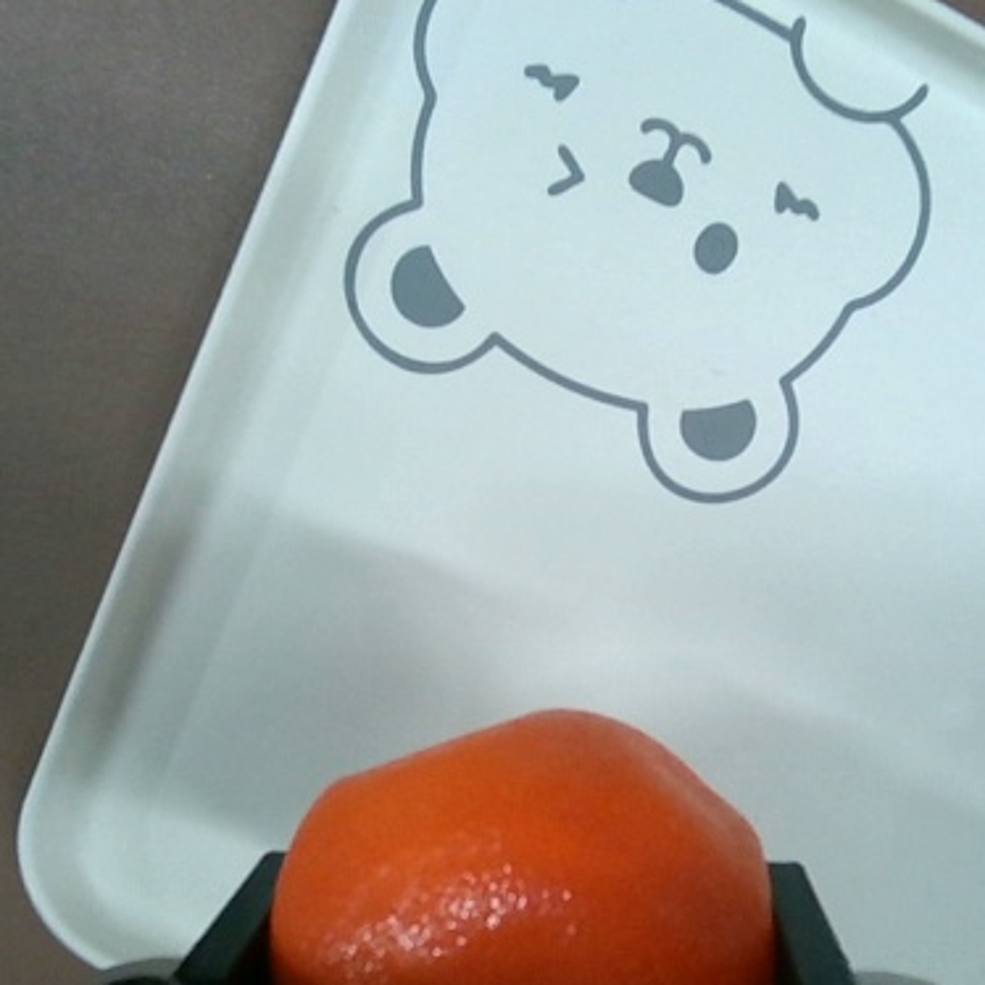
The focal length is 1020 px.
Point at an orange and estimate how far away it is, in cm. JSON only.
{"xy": [522, 946], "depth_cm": 12.2}
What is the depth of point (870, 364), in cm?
22.5
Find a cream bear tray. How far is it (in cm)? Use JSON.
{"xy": [728, 362], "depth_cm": 22.4}
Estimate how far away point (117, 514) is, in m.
0.226
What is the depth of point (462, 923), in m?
0.123
